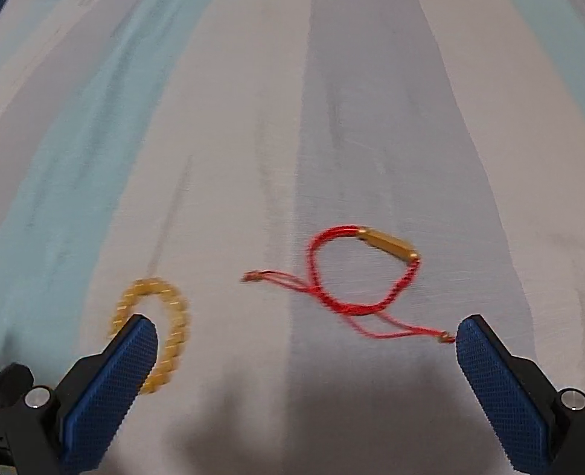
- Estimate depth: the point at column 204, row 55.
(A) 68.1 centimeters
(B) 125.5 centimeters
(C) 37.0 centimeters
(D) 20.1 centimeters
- C
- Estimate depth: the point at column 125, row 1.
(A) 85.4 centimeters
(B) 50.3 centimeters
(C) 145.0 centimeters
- B
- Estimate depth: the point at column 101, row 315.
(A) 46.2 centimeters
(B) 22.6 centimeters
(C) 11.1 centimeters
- B
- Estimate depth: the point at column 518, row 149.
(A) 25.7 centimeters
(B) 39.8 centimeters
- A
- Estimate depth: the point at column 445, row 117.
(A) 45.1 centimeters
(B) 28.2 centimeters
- B
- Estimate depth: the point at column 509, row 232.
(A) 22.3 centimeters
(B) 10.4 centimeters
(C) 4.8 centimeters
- A
